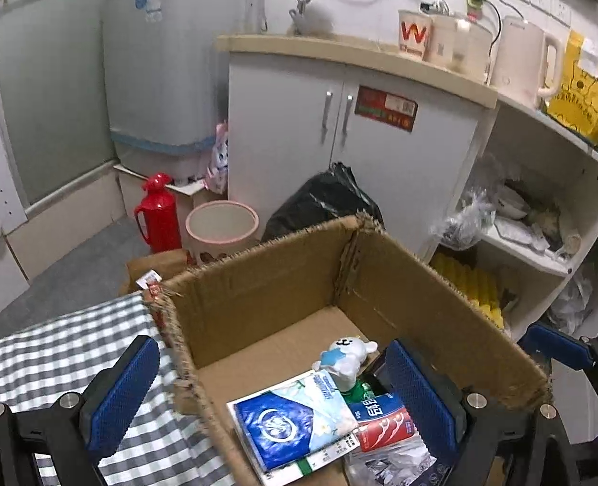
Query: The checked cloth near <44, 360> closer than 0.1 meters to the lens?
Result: No.
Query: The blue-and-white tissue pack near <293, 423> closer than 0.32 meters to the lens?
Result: Yes.
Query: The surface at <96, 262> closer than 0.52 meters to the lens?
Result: No.
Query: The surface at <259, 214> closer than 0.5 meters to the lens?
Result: No.
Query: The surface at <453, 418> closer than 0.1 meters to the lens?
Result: Yes.
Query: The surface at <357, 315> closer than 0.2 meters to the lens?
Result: No.
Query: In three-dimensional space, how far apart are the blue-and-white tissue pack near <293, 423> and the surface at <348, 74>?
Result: A string stretched from the blue-and-white tissue pack near <293, 423> to the surface at <348, 74> would measure 0.708 meters.
